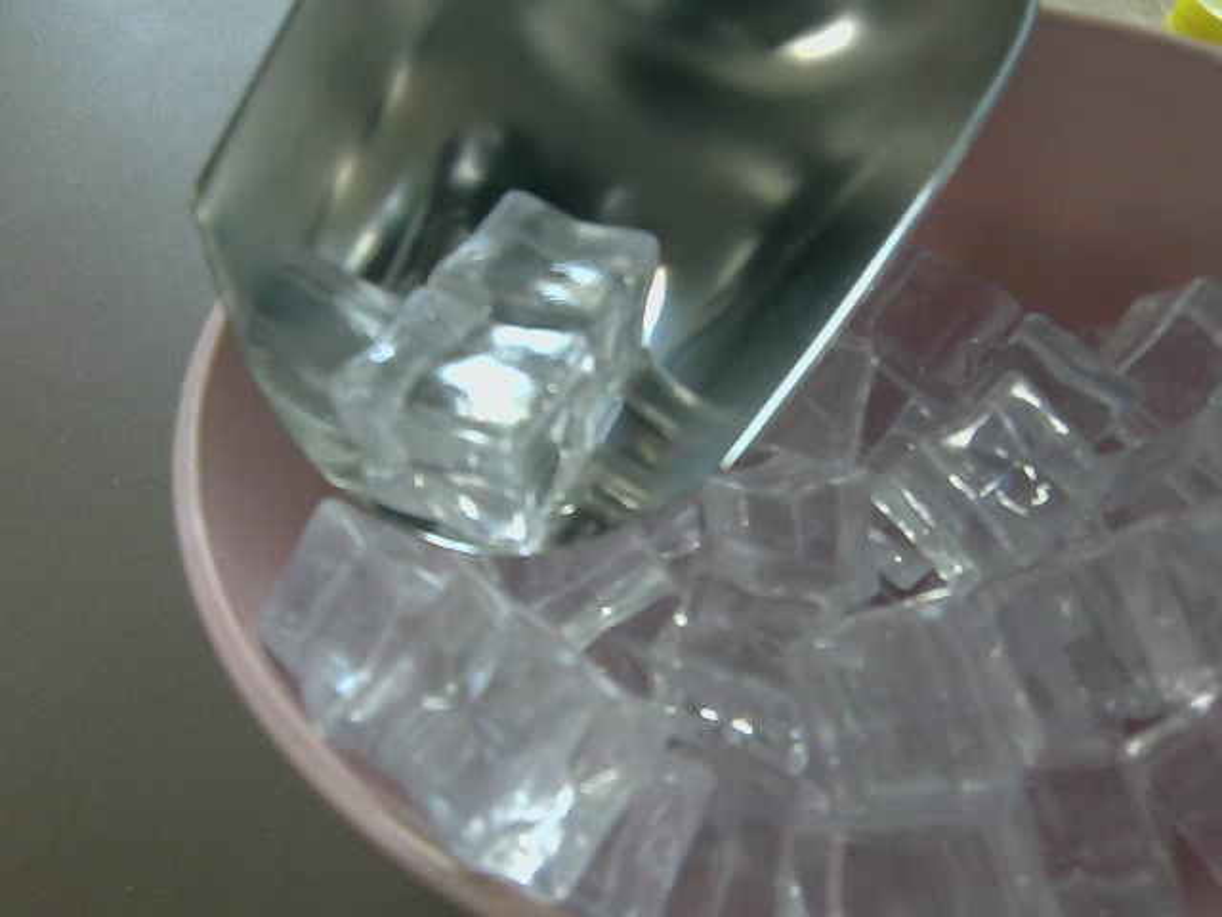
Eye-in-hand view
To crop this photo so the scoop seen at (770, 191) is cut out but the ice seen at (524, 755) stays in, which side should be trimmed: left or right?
right
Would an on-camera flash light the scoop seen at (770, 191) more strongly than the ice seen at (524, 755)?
no
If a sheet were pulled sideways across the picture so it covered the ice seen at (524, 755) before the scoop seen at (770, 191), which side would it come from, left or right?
left
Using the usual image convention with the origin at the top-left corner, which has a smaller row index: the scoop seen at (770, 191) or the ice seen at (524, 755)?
the scoop
